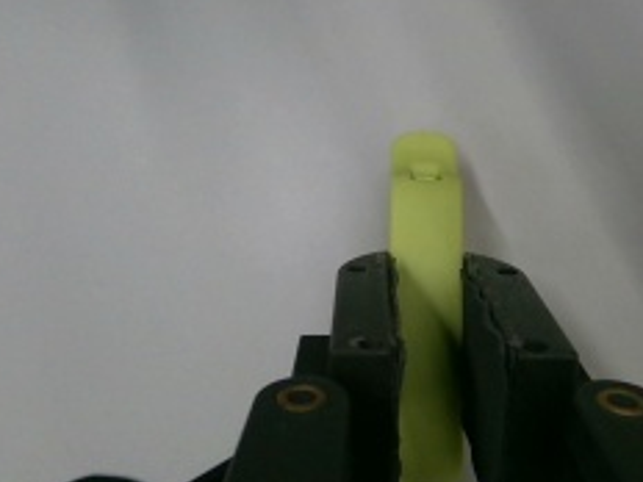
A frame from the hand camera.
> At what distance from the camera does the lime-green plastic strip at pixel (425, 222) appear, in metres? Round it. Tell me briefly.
Its depth is about 0.10 m.
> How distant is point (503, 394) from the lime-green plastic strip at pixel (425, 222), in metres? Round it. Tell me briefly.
About 0.04 m, straight-line.
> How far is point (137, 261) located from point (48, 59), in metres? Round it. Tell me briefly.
~0.06 m
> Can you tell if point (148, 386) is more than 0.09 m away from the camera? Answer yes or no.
Yes.
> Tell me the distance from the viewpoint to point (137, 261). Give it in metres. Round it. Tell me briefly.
The camera is 0.14 m from point (137, 261).
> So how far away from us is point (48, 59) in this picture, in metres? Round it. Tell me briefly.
Looks like 0.16 m.
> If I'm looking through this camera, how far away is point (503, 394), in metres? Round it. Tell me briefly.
That's 0.07 m.
